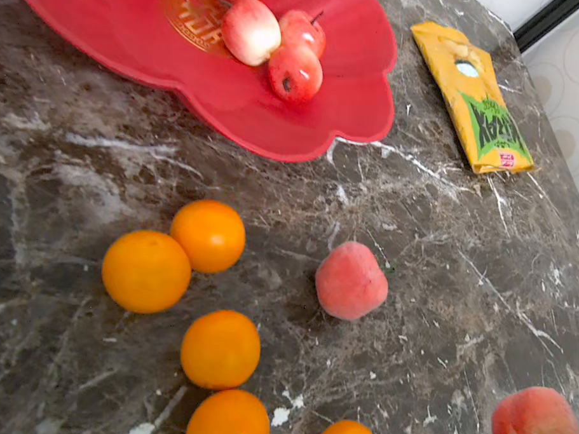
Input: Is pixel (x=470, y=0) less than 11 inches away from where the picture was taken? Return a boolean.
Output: false
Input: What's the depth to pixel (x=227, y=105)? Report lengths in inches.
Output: 11 inches
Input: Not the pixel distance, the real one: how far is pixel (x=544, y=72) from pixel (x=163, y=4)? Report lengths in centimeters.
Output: 73 centimeters
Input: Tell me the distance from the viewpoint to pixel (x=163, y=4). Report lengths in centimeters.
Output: 29 centimeters
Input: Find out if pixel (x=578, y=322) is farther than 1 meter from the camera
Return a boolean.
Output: false
